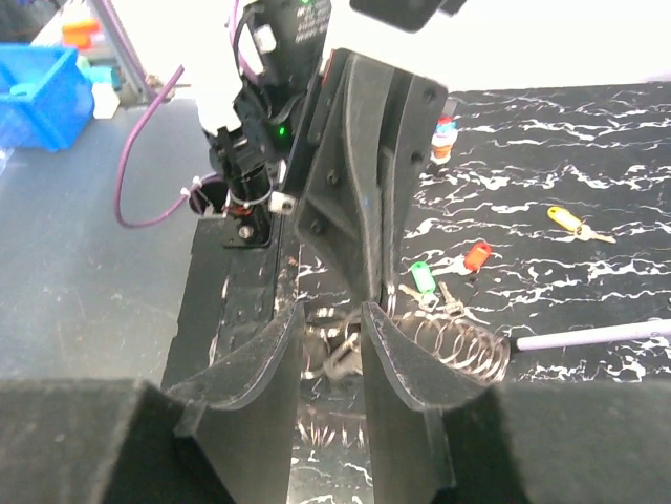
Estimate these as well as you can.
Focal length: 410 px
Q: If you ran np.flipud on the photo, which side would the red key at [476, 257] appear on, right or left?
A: right
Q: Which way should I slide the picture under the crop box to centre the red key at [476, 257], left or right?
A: left
